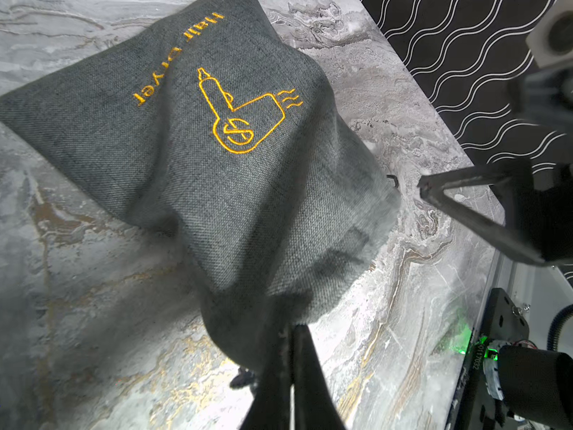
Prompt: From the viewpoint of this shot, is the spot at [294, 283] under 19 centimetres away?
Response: Yes.

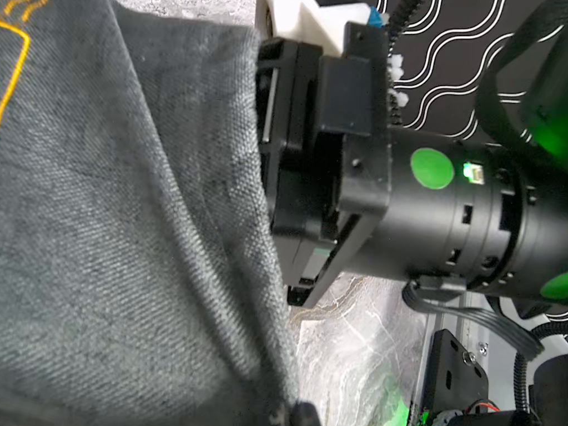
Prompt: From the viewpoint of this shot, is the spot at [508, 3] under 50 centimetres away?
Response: Yes.

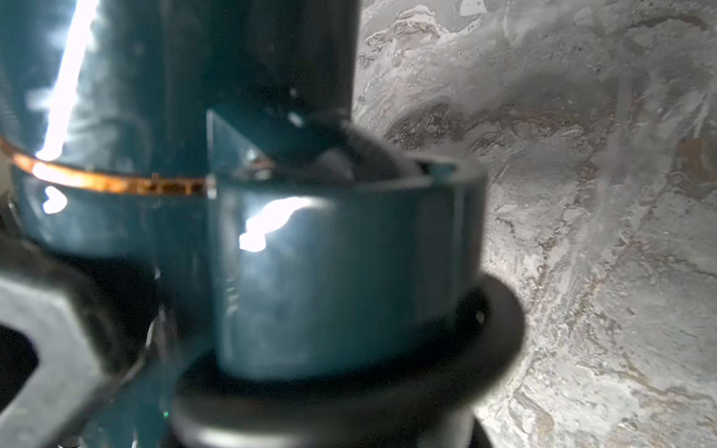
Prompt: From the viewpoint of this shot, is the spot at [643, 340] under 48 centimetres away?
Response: Yes.

